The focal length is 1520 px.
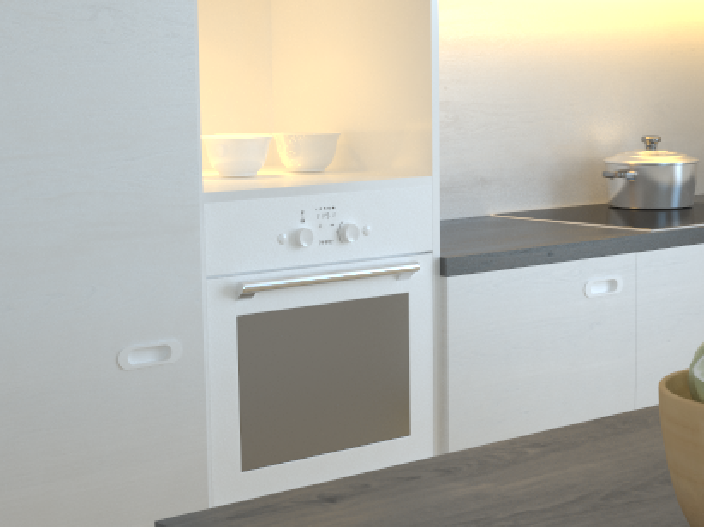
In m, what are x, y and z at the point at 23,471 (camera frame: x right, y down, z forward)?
(-0.56, 0.35, 2.60)

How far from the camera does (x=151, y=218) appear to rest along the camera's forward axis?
2708mm

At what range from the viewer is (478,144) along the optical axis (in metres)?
3.99

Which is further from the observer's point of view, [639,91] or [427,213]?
[639,91]

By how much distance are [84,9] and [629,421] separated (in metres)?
1.33

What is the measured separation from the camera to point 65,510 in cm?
265

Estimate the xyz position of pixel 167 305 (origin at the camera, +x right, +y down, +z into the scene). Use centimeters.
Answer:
(-33, 8, 274)

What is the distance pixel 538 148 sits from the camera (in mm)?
4129

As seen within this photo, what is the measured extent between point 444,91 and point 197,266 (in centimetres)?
131

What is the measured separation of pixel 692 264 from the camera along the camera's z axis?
3.66 m

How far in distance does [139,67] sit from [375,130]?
739 mm

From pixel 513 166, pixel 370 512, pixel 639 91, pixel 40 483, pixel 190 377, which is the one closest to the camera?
pixel 370 512

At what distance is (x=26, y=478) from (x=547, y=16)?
83.5 inches

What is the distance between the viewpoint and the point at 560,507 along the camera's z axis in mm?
1363

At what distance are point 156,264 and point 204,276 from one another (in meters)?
0.12

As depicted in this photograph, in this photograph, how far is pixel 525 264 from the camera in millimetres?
3302

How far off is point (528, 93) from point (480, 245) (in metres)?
0.85

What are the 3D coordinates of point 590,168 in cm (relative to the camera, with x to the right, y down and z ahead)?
(67, -27, 426)

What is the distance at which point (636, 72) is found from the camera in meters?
4.35

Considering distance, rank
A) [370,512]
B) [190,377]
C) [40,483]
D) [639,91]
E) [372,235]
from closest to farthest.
[370,512]
[40,483]
[190,377]
[372,235]
[639,91]

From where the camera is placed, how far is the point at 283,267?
2948 millimetres

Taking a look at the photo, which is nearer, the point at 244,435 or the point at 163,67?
the point at 163,67

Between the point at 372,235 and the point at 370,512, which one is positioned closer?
the point at 370,512
